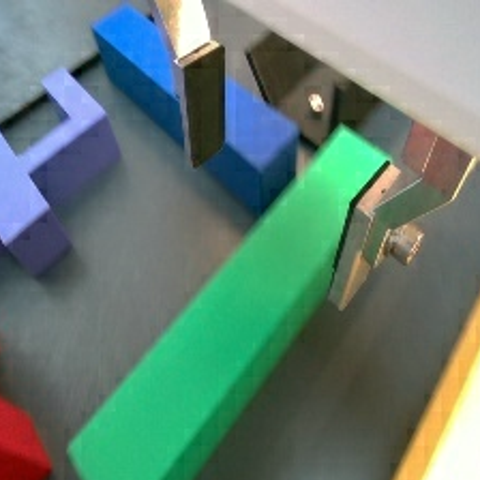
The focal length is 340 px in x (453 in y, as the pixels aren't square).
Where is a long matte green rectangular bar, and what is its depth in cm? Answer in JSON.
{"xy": [151, 438], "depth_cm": 14.0}
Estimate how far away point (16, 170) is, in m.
0.223
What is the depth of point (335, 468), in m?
0.164
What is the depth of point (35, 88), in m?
0.295
